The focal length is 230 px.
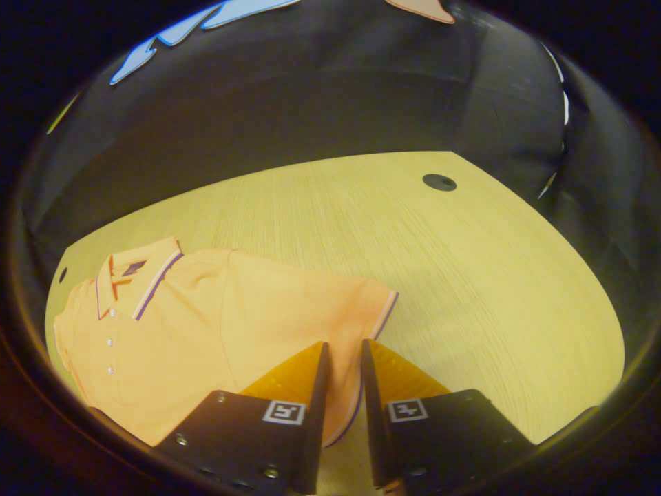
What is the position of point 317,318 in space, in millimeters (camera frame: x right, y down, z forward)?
(-10, 59, 154)

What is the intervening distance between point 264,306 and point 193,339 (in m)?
0.073

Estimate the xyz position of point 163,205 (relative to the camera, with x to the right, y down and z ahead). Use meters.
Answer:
(-0.304, -0.089, 0.307)

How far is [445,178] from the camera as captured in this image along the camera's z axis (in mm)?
288

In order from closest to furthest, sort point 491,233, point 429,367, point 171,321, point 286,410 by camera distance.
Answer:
point 286,410 → point 429,367 → point 171,321 → point 491,233

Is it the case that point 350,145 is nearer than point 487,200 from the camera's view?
No

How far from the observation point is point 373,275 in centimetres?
17.5

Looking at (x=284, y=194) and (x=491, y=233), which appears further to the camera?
(x=284, y=194)

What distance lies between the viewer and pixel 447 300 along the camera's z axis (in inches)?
5.89

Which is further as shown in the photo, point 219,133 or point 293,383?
point 219,133

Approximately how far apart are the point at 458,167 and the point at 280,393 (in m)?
0.423

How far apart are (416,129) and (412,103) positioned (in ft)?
0.207

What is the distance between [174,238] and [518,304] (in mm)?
385

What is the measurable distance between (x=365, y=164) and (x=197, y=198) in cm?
28.0

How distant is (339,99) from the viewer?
10.57 inches

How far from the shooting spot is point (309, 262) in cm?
19.0

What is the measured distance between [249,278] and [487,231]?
25.2 centimetres

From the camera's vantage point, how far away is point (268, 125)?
0.284m

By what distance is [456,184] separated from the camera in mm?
274

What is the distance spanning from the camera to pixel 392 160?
0.336 meters

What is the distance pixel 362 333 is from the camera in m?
0.139

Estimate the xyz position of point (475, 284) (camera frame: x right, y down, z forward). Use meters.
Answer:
(0.123, 0.034, 0.156)

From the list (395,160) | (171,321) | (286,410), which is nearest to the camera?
(286,410)
